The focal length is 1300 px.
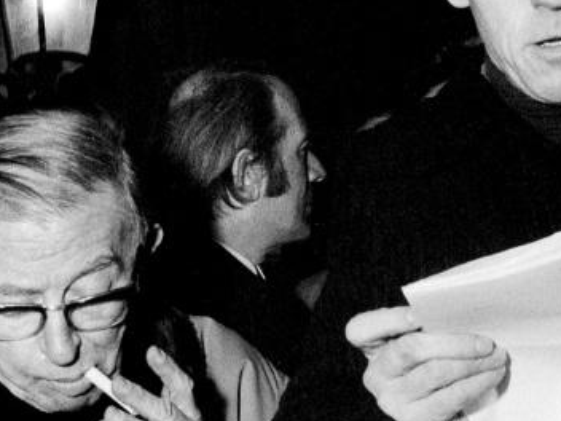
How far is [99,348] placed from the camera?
2.22 meters

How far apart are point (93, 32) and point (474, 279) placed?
12.4 ft

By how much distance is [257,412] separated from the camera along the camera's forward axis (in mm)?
2541

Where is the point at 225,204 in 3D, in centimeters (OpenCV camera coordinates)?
(-15, -2, 349)

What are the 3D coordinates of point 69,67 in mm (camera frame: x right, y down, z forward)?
(-814, -551, 5019)

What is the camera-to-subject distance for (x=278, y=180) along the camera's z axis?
353cm

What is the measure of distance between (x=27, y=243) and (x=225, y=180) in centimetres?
131

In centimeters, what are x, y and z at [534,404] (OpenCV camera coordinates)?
(30, 23, 155)

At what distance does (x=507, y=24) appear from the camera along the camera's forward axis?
1.84 meters

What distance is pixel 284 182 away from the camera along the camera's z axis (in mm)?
3547

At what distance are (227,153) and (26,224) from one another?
1318 millimetres

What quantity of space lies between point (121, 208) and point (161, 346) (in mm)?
274

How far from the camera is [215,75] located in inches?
142

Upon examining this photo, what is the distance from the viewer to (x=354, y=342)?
1.59 metres

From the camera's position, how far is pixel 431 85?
13.9ft

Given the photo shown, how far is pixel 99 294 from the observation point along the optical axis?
7.26ft
